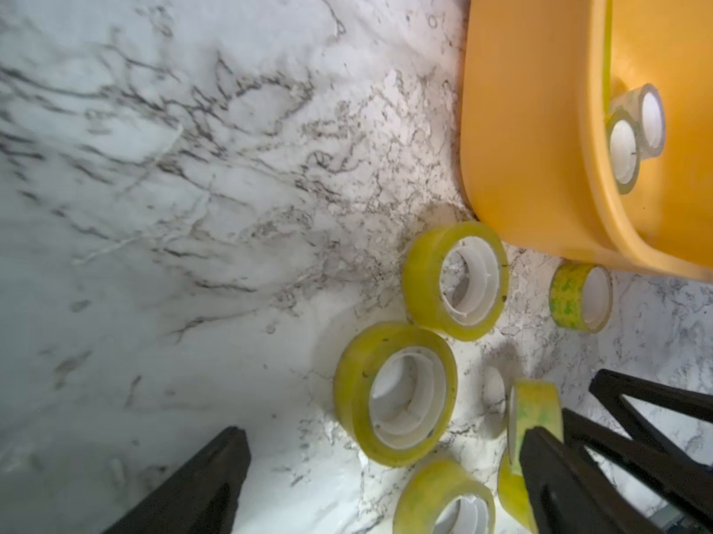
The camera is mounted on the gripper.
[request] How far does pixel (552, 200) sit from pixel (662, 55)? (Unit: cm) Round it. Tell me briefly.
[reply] 20 centimeters or so.
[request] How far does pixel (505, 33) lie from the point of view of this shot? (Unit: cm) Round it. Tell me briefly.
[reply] It's roughly 11 centimeters from the lens.
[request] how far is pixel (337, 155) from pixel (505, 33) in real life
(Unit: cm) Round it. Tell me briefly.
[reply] About 7 centimeters.
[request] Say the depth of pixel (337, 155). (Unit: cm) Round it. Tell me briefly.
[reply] It's 11 centimeters away.
